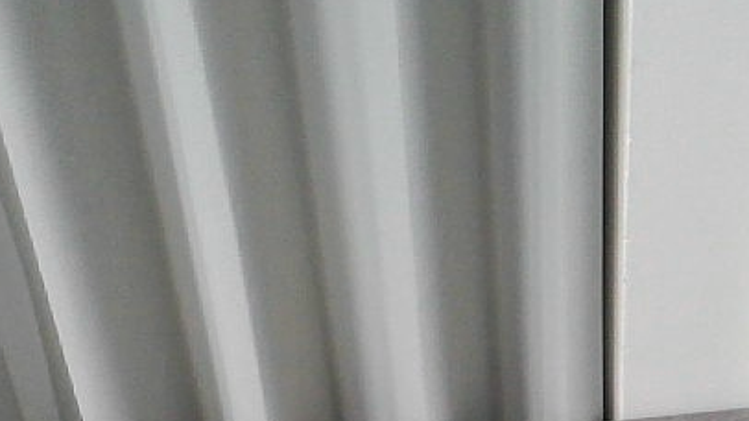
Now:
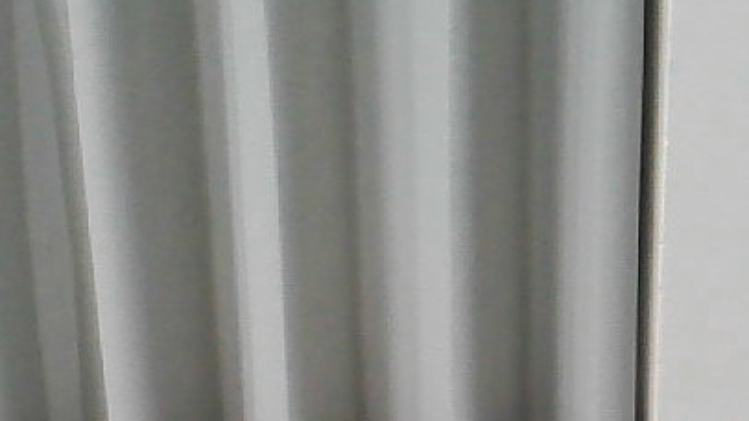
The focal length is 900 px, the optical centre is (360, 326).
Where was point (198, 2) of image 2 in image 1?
[121, 17]
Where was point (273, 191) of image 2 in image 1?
[228, 216]
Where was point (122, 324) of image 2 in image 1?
[90, 355]
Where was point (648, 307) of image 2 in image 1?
[613, 297]
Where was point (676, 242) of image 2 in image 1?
[640, 238]
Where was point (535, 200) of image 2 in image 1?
[497, 199]
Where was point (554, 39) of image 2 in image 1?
[509, 37]
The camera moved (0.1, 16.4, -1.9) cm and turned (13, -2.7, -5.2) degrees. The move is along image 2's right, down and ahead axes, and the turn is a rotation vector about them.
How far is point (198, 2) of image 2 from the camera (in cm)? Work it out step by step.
In image 1: (121, 17)
Lens distortion: small
Without the rotation = (121, 17) rotated by (-13, 2.7, 5.2) degrees = (195, 217)
Parallax in y = 217 - 2 = 215 px
Pixels from centre = 217 - 326 = -109 px
Depth = (focal length * move down - pixels from centre * move ahead) / parallax = (900 * 16.4 - (-109) * (-1.9)) / 215 = (14760 - 207.1) / 215 = 14552.9 / 215 = 67.7 cm
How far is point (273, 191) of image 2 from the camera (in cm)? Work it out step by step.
In image 1: (228, 216)
Lens distortion: small
Without the rotation = (228, 216) rotated by (-13, 2.7, 5.2) degrees = (273, 411)
Parallax in y = 411 - 191 = 220 px
Pixels from centre = 411 - 326 = 85 px
Depth = (focal length * move down - pixels from centre * move ahead) / parallax = (900 * 16.4 - 85 * (-1.9)) / 220 = (14760 - (-161.5)) / 220 = 14921.5 / 220 = 67.8 cm
